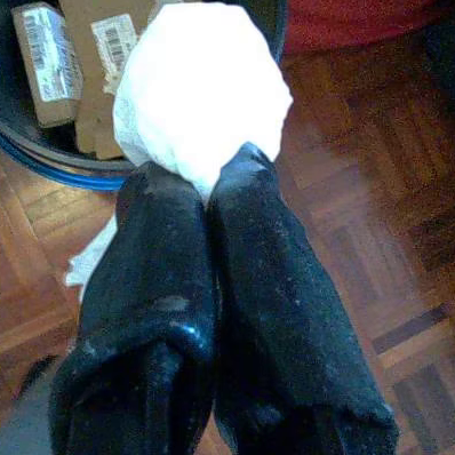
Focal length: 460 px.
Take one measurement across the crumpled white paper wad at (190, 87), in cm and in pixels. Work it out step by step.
Actual size: about 3.4 cm
Opposite edges: (128, 57), (281, 132)
Size in pixels = sqrt((281 - 128)^2 + (132 - 57)^2) = 170 px
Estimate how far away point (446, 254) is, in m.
0.728
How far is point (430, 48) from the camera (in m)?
0.693
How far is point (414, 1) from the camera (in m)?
0.626
